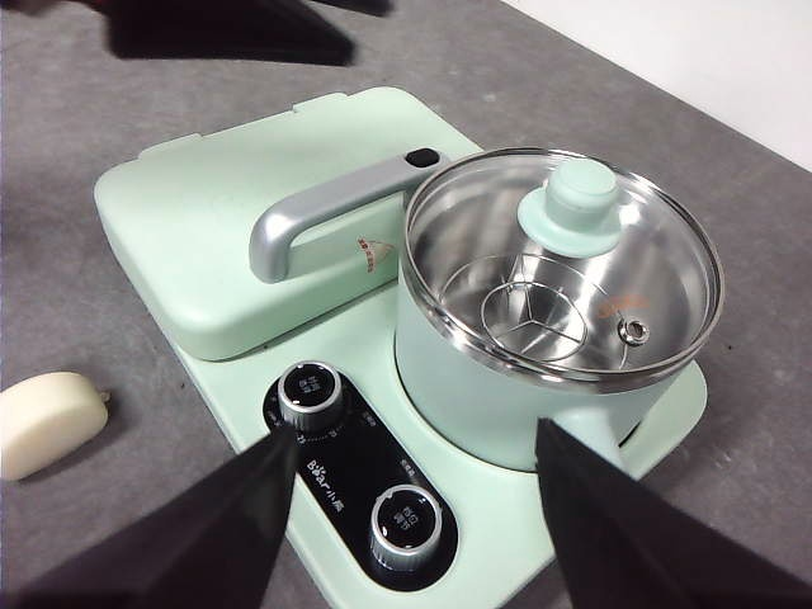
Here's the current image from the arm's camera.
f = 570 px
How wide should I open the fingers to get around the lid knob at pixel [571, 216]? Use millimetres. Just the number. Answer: 44
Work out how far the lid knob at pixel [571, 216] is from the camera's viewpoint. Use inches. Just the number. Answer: 9.9
